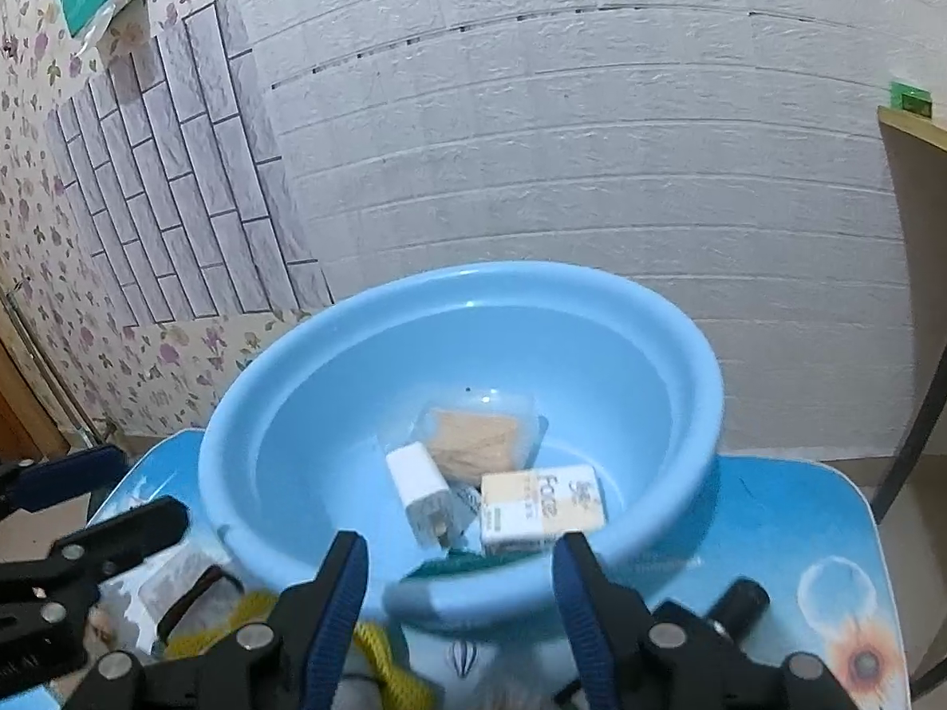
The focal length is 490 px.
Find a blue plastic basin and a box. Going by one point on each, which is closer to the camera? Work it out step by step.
Blue plastic basin: pixel (618, 371), depth ≈ 26.7 cm
Box: pixel (530, 508), depth ≈ 23.9 cm
Depths: 23.9 < 26.7
Closer to the camera: box
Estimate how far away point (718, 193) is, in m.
0.539
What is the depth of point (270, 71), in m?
0.554
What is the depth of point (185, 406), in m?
1.142
